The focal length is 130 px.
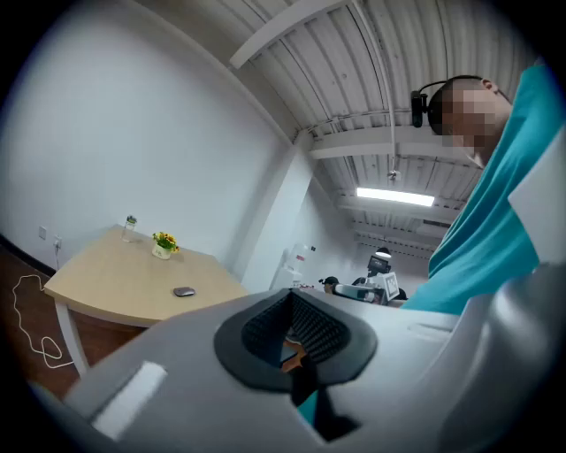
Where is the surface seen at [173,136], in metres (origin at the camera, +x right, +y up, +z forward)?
(-0.995, 0.798, 0.870)

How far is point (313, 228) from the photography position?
2878mm

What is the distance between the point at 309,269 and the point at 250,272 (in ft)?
6.352

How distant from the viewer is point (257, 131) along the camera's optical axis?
1490 mm

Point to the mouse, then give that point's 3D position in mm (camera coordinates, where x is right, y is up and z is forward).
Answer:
(184, 291), at (-471, -316, 508)

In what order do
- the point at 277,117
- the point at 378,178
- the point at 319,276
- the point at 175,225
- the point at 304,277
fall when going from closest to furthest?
the point at 175,225, the point at 277,117, the point at 378,178, the point at 304,277, the point at 319,276

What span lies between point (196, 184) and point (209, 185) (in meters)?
0.126

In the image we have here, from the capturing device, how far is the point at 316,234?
3.000m

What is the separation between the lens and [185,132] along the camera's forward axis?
3.054 feet

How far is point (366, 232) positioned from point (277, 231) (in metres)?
3.950

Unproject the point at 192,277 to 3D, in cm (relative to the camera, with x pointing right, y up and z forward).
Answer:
(-56.8, -32.6, 70.4)

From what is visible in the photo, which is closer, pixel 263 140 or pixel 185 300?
pixel 185 300

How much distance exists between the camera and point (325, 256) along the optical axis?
3.536m

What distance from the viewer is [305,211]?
257.7cm

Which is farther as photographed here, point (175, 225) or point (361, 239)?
point (361, 239)

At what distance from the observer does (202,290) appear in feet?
2.026

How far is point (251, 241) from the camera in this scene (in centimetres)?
157.9

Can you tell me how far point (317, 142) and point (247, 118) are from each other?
44.98 inches
